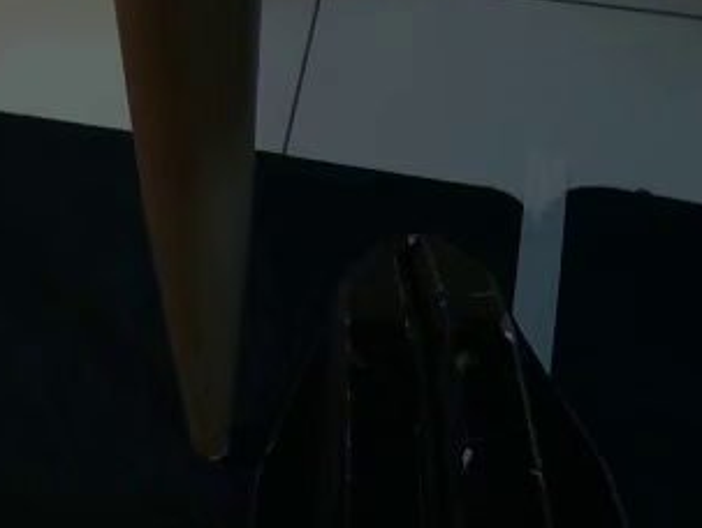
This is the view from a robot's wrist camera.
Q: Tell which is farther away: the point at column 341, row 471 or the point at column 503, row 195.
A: The point at column 503, row 195.
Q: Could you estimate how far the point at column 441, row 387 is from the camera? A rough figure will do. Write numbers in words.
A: Eight centimetres.
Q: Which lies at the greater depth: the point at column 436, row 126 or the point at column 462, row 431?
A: The point at column 436, row 126.
